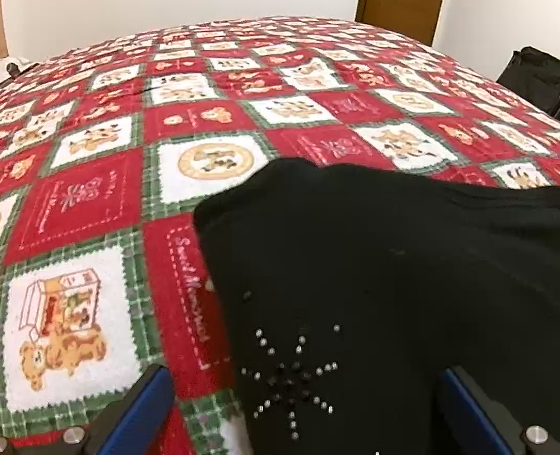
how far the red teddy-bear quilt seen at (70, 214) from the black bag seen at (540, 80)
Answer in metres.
Close to 2.566 m.

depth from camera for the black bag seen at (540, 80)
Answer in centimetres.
The camera is 147.7 cm from the black bag seen at (540, 80).

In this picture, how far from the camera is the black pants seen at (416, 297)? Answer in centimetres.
The camera is 10.8 cm from the black pants seen at (416, 297).

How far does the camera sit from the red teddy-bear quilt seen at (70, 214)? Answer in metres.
Maybe 0.166 m.

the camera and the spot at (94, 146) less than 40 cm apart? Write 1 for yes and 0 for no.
1

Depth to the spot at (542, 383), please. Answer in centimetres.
That's 8.2 cm.

